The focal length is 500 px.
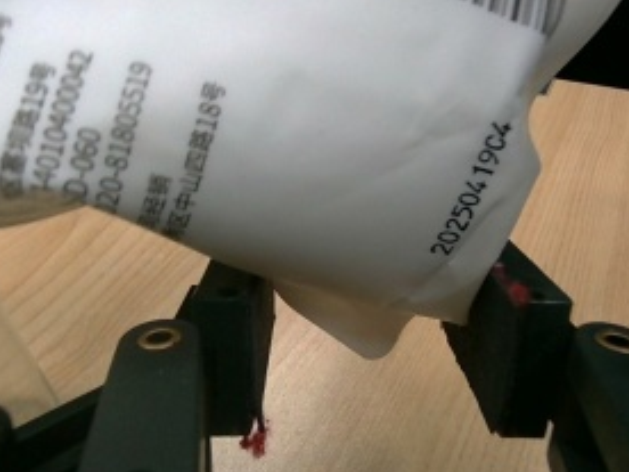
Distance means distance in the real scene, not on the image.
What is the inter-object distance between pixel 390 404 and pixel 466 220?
0.110 metres

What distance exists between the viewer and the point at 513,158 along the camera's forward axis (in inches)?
2.40

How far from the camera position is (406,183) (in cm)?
5.8

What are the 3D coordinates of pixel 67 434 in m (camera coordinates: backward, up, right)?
(-0.061, -0.024, -0.031)

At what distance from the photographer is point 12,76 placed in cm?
5.4

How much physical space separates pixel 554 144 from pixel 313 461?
0.737 ft

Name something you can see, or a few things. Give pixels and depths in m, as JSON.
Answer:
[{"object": "white pouch", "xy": [203, 128], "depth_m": 0.052}]

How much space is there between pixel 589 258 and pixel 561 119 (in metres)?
0.130

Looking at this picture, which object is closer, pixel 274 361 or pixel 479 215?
pixel 479 215

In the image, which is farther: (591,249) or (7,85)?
(591,249)

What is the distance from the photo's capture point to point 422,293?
69 millimetres

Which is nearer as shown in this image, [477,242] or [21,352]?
[477,242]

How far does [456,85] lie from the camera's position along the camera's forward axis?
5.6 centimetres

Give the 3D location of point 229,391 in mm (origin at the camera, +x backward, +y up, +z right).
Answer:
(-68, -21, -12)

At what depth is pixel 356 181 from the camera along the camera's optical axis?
5.7cm

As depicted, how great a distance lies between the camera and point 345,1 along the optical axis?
53 mm

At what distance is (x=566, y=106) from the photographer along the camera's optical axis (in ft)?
1.039

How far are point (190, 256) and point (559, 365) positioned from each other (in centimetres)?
17.5
